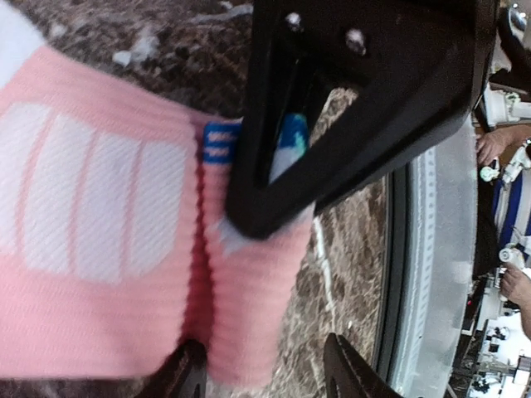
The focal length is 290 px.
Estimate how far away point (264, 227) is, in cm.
7.8
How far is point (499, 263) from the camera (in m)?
0.677
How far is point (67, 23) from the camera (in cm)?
6.4
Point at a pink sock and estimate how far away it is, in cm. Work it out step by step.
Position in the image: (253, 271)
Endpoints: (210, 255), (303, 255)
Span in pixels = 303 - 210 = 93 px
Actual span: about 2.8 cm
Distance = focal length * actual span / span in pixels = 290 * 2.8 / 93 = 8.7 cm
